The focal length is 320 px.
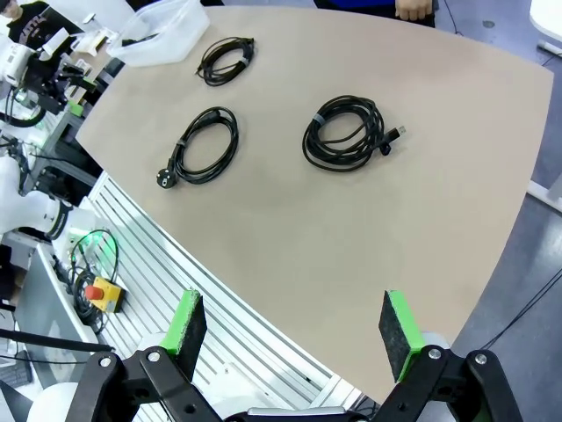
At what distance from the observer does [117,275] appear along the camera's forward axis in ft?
2.668

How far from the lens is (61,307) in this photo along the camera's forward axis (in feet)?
2.554

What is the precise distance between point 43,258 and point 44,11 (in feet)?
6.440

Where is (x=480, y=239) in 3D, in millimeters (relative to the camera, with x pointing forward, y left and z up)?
(356, -255, -30)

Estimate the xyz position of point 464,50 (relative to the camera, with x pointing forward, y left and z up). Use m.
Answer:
(0.447, -0.322, 0.295)

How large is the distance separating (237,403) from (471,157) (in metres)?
0.573

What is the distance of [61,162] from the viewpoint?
1.627 m

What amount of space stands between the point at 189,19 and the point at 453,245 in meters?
0.807

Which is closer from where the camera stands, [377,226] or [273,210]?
[377,226]

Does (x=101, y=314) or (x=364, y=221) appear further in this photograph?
(x=101, y=314)

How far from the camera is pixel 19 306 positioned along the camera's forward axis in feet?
3.061

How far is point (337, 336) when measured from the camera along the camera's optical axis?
1.288 ft

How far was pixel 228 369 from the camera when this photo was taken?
0.585 m

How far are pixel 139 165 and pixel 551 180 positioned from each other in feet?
5.170

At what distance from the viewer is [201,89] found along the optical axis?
0.687m

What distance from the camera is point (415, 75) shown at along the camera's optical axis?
18.56 inches

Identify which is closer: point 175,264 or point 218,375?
point 218,375

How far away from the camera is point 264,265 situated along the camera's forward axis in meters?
0.470

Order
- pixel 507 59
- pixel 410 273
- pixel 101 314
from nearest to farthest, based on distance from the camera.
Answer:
pixel 410 273
pixel 507 59
pixel 101 314

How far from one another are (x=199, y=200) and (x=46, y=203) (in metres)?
0.592

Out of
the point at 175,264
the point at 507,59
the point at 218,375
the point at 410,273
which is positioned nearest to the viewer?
the point at 410,273

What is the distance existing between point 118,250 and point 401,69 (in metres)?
0.847

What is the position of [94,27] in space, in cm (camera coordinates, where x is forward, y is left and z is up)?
(150.5, 118.9, 119.2)
